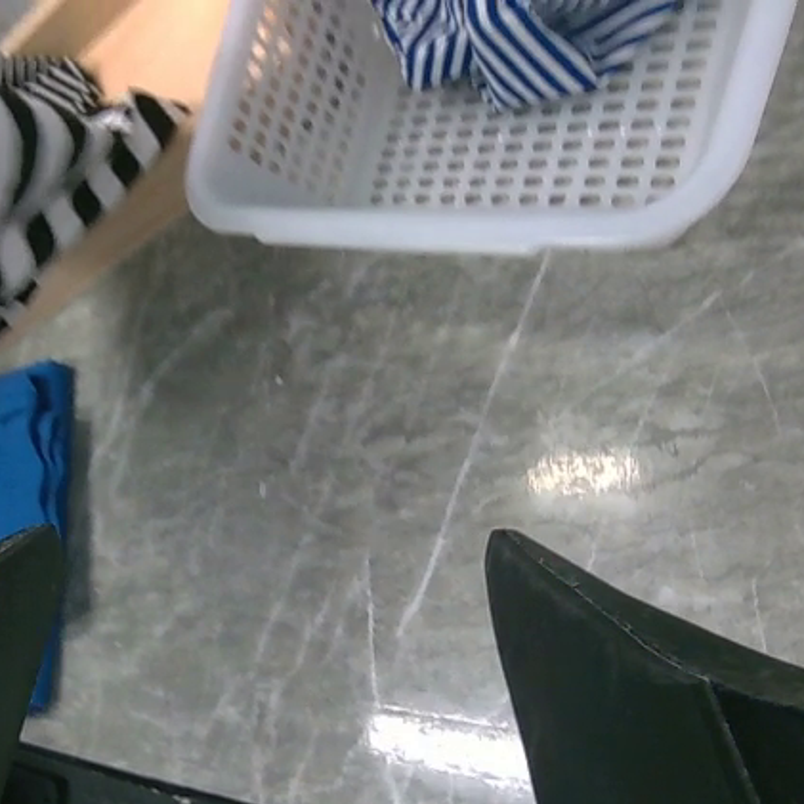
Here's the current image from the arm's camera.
### Right or left: which way to slide the gripper toward the striped cloth seen at <533, 52>?
right

### Is the white basket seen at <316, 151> sitting left or right of the fingertips?
right

### Ignoring left-right and up-down, how far ahead of the fingers along the approach axis is the striped cloth seen at <533, 52> (centimeters)?
28.4

